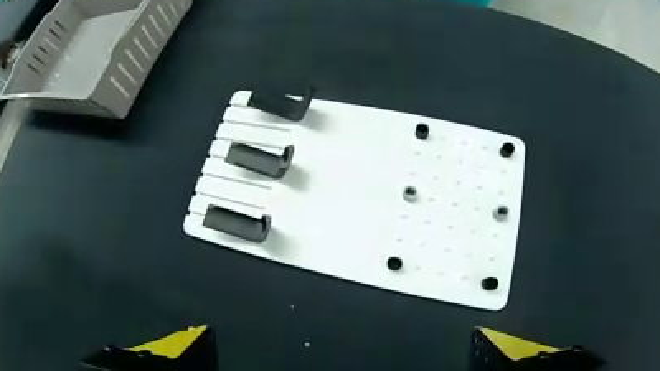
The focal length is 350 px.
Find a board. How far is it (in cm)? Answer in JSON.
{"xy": [454, 220], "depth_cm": 28.2}
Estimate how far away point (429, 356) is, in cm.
26.1
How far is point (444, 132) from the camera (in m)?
0.305
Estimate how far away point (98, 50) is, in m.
0.441
